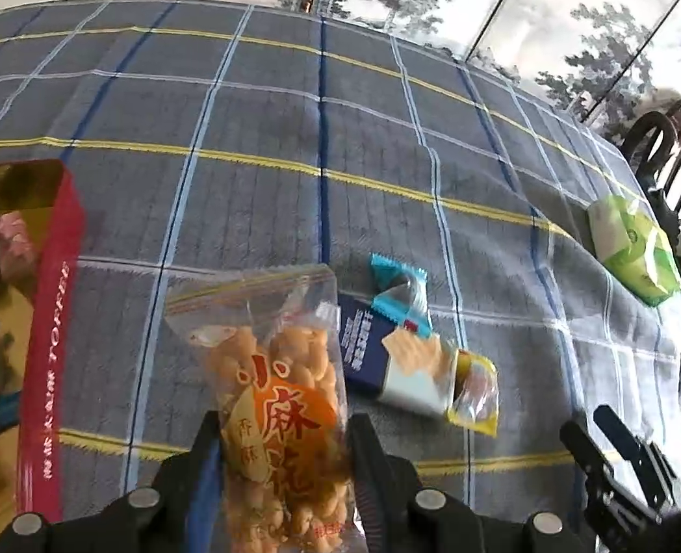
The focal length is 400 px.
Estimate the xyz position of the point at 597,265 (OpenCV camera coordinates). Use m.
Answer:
(0.274, -0.018, 0.359)

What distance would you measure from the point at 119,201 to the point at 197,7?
0.370 m

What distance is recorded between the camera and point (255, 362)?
0.106m

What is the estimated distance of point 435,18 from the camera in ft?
2.973

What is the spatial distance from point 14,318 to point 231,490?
0.639ft

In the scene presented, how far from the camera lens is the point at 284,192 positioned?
0.957 feet

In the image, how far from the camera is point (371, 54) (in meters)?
0.462

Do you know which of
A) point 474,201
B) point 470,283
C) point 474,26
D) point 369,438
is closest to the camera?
point 369,438

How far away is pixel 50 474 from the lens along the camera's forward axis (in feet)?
0.455

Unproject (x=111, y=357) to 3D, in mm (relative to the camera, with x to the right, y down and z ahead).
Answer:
(-128, 44, 194)

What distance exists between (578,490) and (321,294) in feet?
0.928

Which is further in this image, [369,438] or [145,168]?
[145,168]

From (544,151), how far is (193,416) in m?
0.535

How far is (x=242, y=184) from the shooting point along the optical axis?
0.283 meters

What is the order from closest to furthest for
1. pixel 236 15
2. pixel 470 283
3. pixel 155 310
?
pixel 155 310, pixel 470 283, pixel 236 15

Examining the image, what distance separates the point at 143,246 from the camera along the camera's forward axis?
0.234 m

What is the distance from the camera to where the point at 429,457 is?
0.735 ft

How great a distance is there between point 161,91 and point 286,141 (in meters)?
0.131

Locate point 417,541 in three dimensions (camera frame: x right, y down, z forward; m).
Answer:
(0.017, 0.051, 0.065)

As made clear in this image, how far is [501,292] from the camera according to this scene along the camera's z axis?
0.312 meters

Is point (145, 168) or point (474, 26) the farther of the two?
point (474, 26)

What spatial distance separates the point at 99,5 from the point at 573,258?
0.670 m
